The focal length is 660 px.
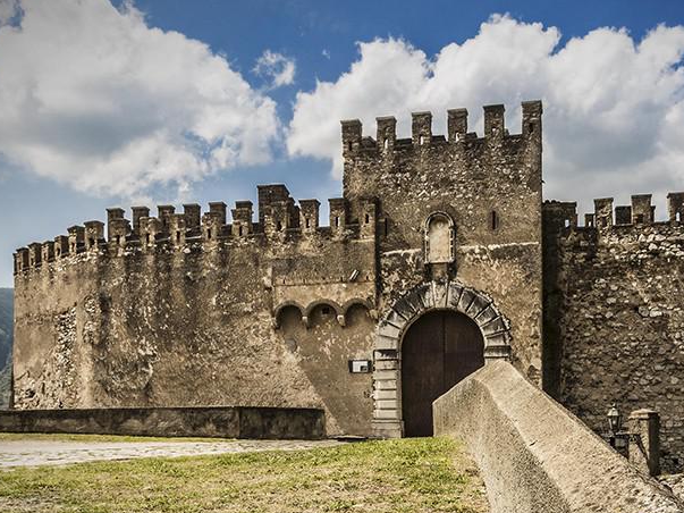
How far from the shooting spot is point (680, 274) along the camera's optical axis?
54.4 feet

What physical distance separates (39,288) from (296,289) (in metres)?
10.6

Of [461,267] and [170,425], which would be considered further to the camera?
[461,267]

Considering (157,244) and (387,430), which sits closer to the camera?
(387,430)

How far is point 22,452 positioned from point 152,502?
554 centimetres

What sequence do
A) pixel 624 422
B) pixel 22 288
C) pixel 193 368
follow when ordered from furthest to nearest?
pixel 22 288 → pixel 193 368 → pixel 624 422

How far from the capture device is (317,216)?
1858cm

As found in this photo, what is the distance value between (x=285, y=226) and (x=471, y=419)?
11.8 m

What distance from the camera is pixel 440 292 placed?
16.7m

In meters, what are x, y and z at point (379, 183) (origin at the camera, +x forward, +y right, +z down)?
(17.57, 1.07, -1.88)

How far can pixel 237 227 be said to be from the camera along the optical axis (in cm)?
1954

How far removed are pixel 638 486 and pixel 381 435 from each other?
14.6 meters

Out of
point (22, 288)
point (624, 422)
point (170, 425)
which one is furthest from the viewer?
point (22, 288)

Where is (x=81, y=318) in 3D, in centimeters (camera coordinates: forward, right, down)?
(2212, -784, 202)

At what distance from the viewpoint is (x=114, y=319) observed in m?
21.2

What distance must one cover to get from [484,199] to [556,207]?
106 inches

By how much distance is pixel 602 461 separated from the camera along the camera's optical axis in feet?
10.6

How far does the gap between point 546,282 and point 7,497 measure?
1404 centimetres

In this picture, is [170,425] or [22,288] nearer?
[170,425]

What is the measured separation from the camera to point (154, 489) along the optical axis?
21.7 feet

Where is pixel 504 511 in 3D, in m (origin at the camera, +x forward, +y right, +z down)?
(4.47, 1.17, 1.84)

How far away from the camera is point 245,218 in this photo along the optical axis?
769 inches

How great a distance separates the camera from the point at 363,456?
25.1ft
